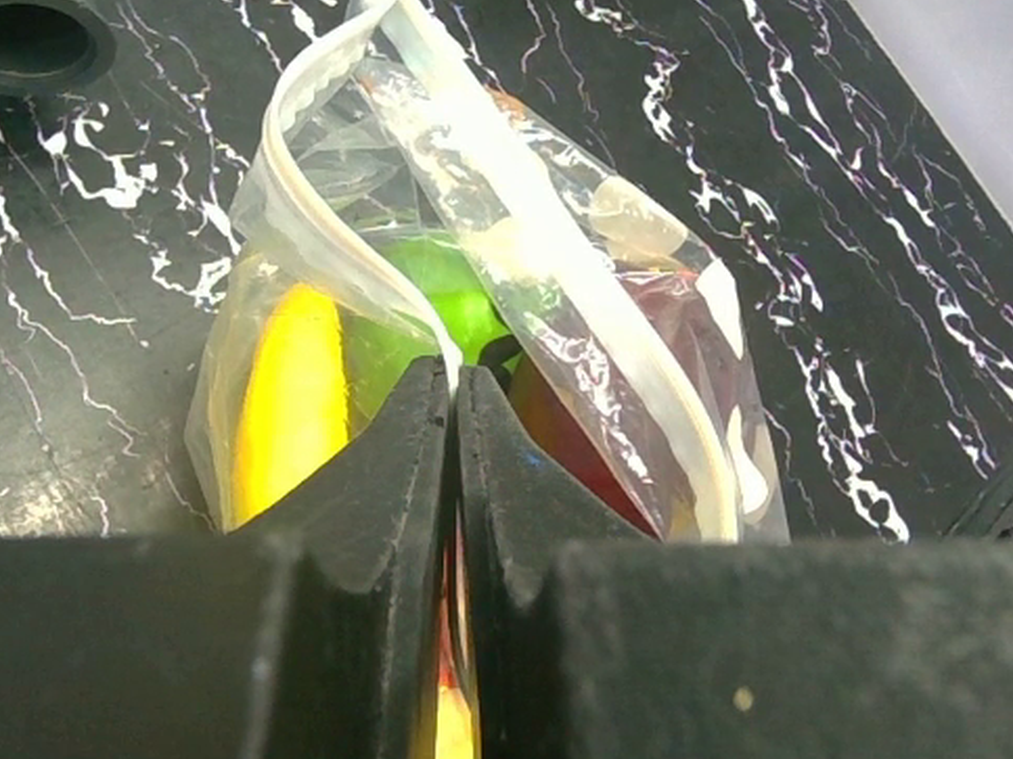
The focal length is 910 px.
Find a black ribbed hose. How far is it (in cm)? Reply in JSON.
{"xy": [21, 36], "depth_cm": 29.9}
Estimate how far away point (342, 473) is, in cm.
9.5
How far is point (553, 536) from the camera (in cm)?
7.9
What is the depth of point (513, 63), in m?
0.461
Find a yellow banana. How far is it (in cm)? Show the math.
Location: (294, 408)
Opposite edges: (243, 404), (346, 404)
Apparent span = 346 - 243 = 103 px
Physical span: about 2.9 cm
Distance = focal length * physical span / apparent span = 910 * 2.9 / 103 = 25.6 cm
